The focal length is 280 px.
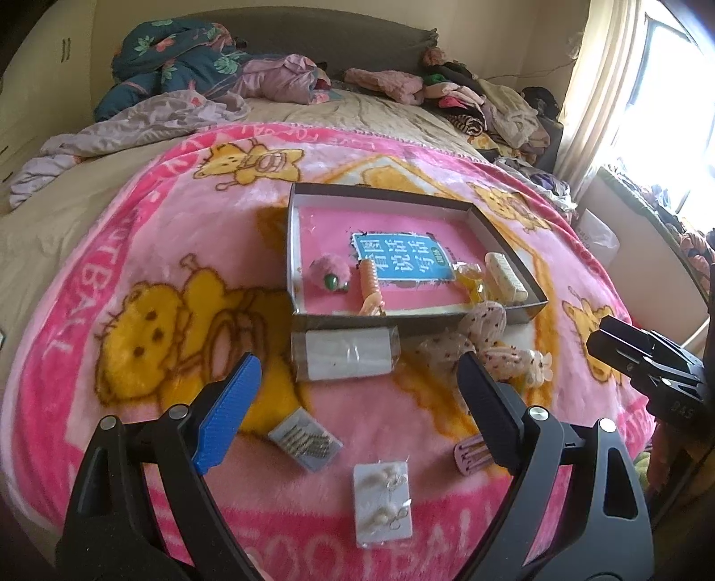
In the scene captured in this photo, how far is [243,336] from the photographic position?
0.737ft

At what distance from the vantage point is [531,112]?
134.1cm

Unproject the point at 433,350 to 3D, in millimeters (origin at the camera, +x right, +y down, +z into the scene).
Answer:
(65, 55, 225)

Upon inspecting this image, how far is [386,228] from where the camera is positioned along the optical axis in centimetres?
37.8

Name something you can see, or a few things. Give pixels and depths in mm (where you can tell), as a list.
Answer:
- shallow grey box (293, 250)
- clear packet (344, 353)
- curtained window (626, 90)
- hairpin packet (304, 440): 163 mm
- pink pompom (329, 271): 253 mm
- orange coil tie (371, 286)

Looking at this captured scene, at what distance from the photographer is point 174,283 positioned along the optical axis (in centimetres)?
24.0

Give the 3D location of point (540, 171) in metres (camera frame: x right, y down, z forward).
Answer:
(1.098, -0.685, 1.282)

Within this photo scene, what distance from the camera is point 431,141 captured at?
852mm

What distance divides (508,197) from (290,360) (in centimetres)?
66.5

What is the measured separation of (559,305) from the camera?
0.344m

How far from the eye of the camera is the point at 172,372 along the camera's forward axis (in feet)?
0.587

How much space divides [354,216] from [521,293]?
0.806ft

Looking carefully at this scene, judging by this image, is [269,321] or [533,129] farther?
[533,129]

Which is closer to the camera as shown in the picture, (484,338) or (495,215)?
(484,338)

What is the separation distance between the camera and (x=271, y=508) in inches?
5.47

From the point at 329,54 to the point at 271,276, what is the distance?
1.887 metres

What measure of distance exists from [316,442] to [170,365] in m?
0.134
